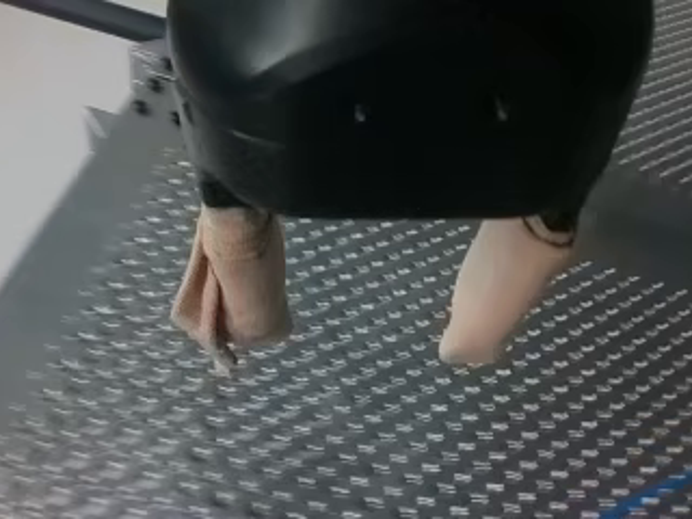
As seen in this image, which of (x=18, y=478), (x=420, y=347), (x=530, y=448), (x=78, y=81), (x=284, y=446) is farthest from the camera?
(x=78, y=81)

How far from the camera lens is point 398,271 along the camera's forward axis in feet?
1.553

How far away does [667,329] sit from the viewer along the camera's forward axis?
0.494 meters

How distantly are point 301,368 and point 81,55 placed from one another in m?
0.339

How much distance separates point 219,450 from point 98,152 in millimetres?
247

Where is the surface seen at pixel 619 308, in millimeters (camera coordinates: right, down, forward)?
(205, 37, 497)

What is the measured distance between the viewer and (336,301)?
1.460ft

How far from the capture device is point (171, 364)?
0.391 metres

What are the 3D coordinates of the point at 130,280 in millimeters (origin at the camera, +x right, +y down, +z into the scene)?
(-138, 13, 421)

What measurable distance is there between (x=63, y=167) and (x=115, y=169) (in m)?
0.036

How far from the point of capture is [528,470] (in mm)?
398

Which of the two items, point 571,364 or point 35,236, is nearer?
point 35,236

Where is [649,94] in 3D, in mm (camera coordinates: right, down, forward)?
(312, -170, 689)

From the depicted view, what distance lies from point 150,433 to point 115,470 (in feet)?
0.086

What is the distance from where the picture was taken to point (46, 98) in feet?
1.675

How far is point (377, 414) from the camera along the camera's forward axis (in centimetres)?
40.0

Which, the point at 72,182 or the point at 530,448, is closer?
the point at 530,448

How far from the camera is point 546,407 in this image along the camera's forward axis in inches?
16.88

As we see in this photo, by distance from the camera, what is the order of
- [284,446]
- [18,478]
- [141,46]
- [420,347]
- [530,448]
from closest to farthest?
[18,478] → [284,446] → [530,448] → [420,347] → [141,46]

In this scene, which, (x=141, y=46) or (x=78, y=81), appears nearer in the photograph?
(x=78, y=81)

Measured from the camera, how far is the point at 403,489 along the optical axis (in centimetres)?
37.4

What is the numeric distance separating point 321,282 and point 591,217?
0.248m

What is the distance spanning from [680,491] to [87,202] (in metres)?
0.432
